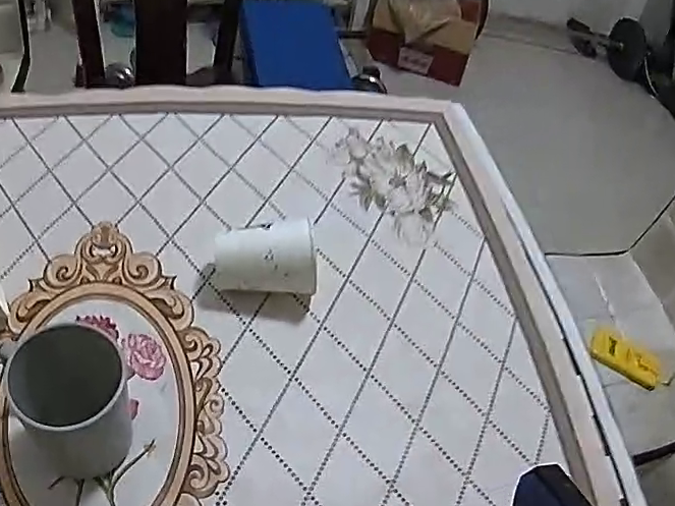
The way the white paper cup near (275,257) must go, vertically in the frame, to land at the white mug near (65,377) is down.
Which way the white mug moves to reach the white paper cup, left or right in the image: right.
